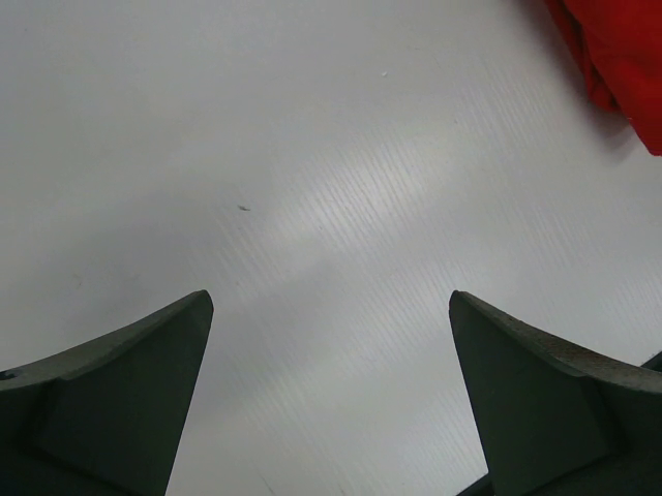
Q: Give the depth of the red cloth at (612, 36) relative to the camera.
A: About 24.3 cm
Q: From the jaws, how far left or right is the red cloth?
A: Right by 17.0 cm
